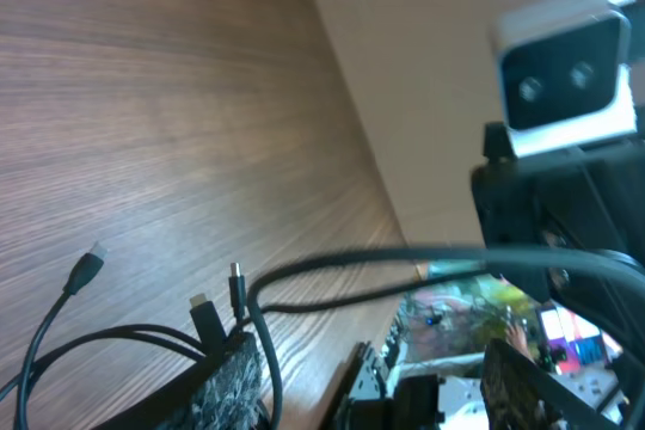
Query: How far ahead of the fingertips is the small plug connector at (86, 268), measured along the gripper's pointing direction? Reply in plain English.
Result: Projected onto the approach axis, the distance from the fingertips to the small plug connector at (86, 268) comes to 7.2 inches.
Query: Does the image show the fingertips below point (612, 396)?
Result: No.
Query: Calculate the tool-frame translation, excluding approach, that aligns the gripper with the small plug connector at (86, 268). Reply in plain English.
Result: To center the small plug connector at (86, 268) on the tool axis, the gripper moves 9.0 inches to the left and 3.8 inches down.
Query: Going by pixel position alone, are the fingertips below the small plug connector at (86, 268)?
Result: Yes.
